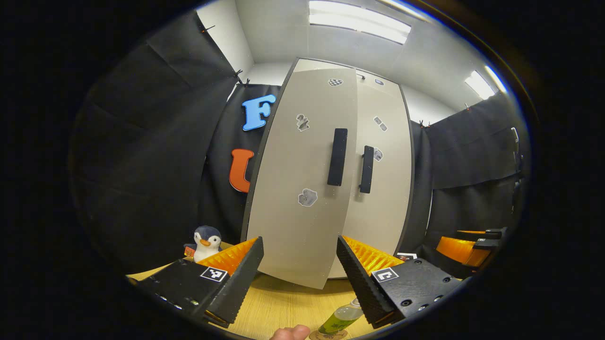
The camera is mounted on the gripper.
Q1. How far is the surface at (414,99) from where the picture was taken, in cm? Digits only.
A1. 127.1

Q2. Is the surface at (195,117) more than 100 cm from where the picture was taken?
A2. No

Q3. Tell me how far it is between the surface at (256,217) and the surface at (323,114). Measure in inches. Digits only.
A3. 13.9

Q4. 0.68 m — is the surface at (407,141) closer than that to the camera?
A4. Yes

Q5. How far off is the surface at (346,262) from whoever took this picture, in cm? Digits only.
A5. 10.7

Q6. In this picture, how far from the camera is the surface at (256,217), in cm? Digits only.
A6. 36.6

